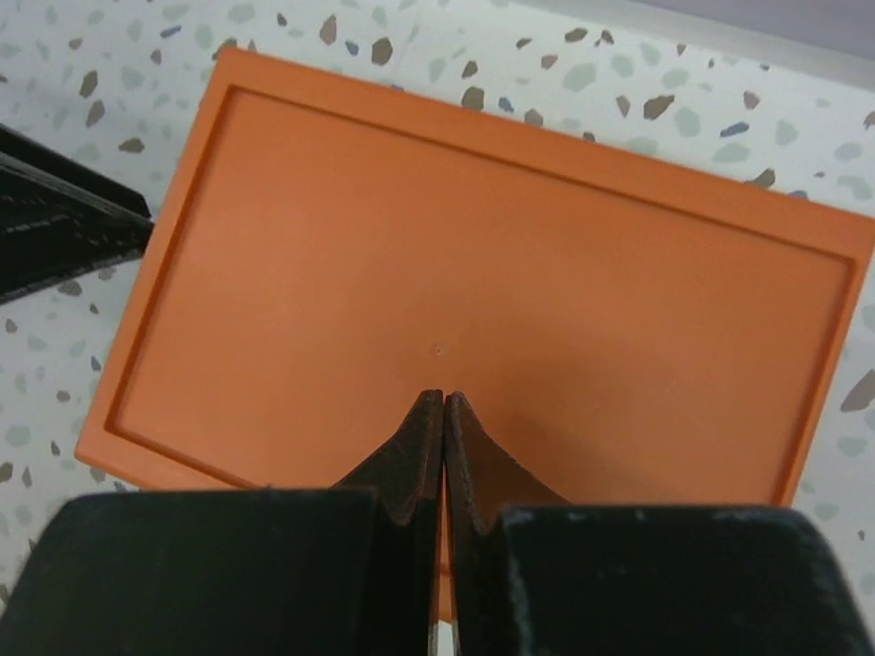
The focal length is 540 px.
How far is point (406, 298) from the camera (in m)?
0.183
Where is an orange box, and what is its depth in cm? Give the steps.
Location: (365, 245)
Opposite edges: (146, 255), (811, 434)
Size in the image = √((811 - 146)² + (434 - 255)²) = 689 px
Physical size ≈ 22.9 cm
Distance from the camera = focal length · physical size / size in the image = 540 · 22.9 / 689 = 17.9 cm
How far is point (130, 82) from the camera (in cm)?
37.4
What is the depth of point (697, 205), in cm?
16.8
